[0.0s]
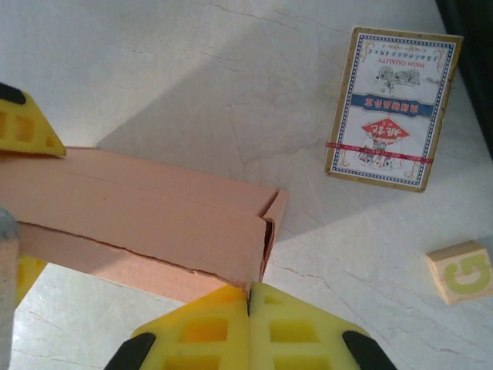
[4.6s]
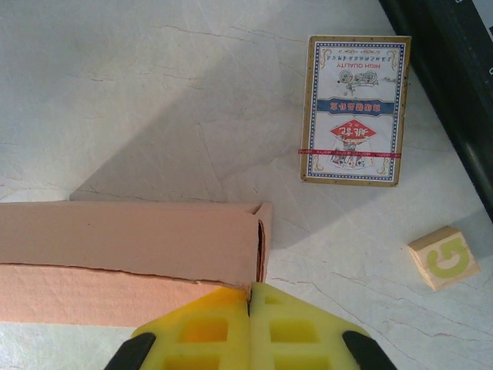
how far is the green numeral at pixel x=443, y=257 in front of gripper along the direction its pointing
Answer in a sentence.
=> The remaining forward travel before the fingers are even with the green numeral at pixel x=443, y=257 is 3.2 inches.
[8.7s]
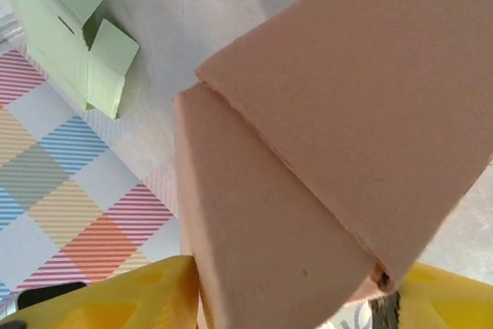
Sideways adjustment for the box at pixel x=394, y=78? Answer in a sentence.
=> The lateral shift required before the jaws line up with the box at pixel x=394, y=78 is 0.9 inches to the right.
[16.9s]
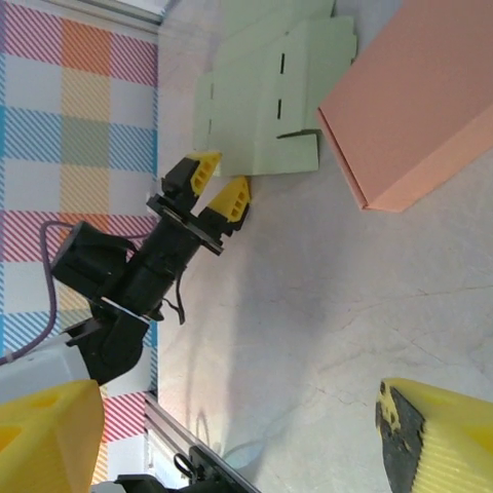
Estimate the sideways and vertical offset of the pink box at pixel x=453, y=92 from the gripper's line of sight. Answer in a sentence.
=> In its own frame, the gripper should go toward the pink box at pixel x=453, y=92 by 5.2 inches to the right and 2.0 inches up.
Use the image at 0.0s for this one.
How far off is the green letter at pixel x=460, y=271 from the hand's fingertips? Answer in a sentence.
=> From the end effector fingertips to the green letter at pixel x=460, y=271 it is 6.2 inches.
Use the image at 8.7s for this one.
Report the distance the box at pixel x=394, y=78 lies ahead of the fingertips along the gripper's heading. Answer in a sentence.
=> For the fingertips to be even with the box at pixel x=394, y=78, the arm must advance 0.3 inches.
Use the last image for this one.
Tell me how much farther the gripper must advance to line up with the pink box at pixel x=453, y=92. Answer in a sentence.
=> The along-axis distance from the fingertips to the pink box at pixel x=453, y=92 works out to 7.5 inches.
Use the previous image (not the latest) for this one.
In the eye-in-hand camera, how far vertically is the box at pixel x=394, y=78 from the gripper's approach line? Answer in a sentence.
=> To bring the jaws onto the box at pixel x=394, y=78 vertically in the wrist view, the gripper should travel 1.8 inches up.
